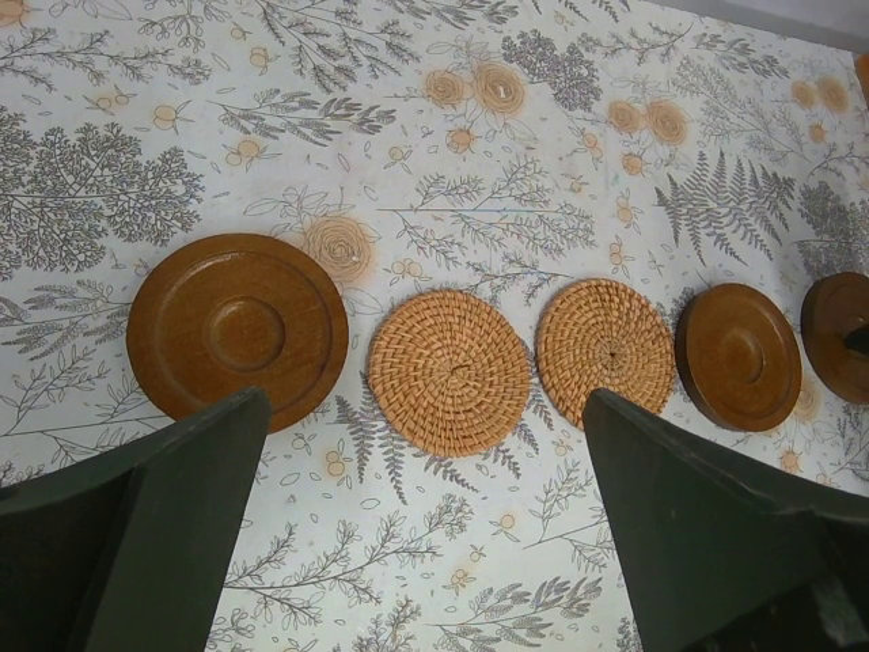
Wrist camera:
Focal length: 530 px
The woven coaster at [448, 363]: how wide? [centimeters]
9.5 centimetres
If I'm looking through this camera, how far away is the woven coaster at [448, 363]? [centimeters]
31.2 centimetres
